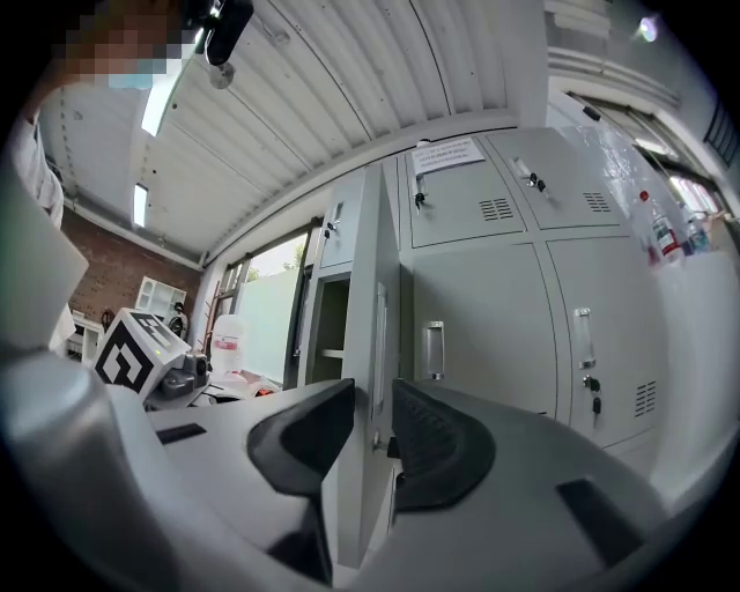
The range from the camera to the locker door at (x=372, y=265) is 133 mm.
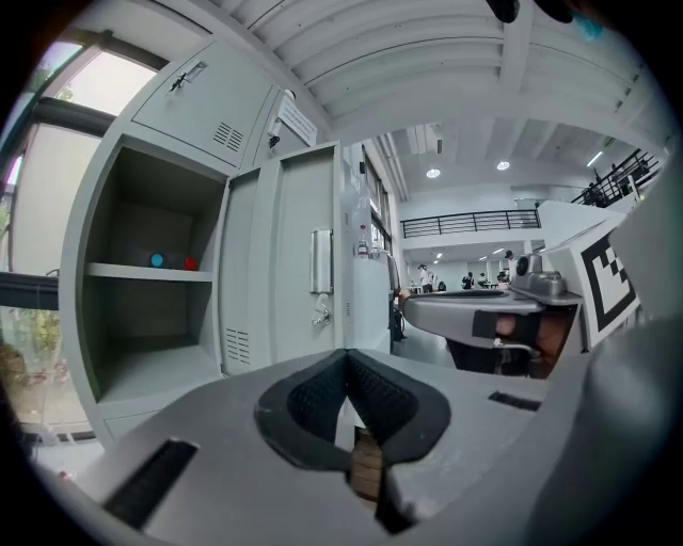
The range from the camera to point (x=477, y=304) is 86 mm.
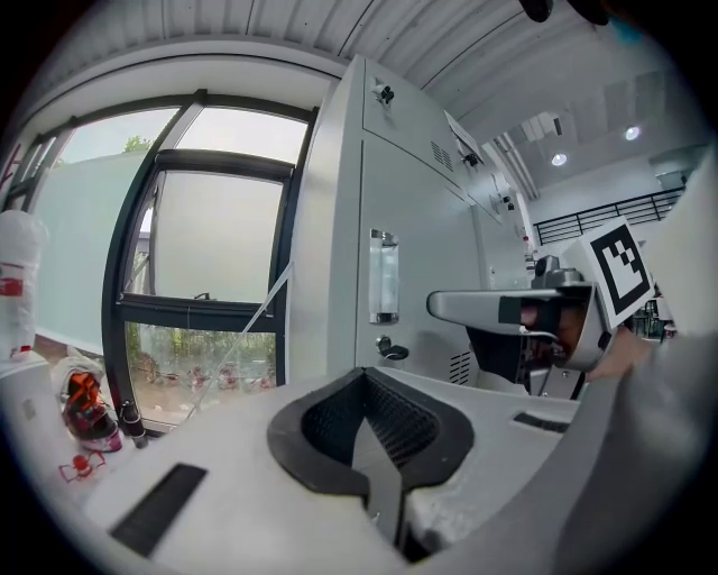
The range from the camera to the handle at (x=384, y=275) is 191 mm.
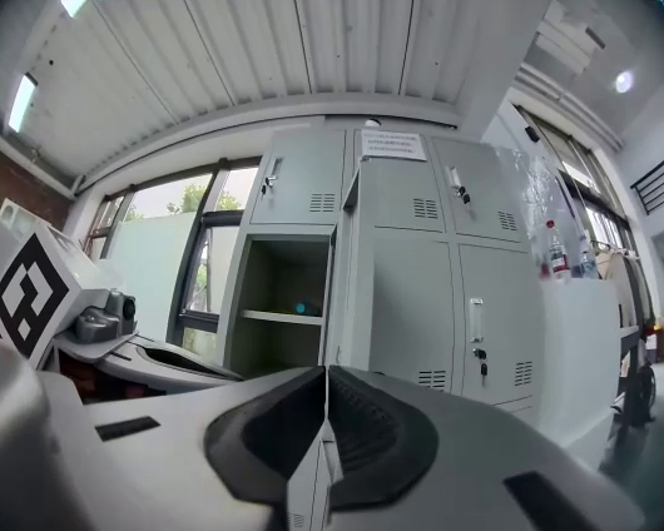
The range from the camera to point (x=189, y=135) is 1383 mm.
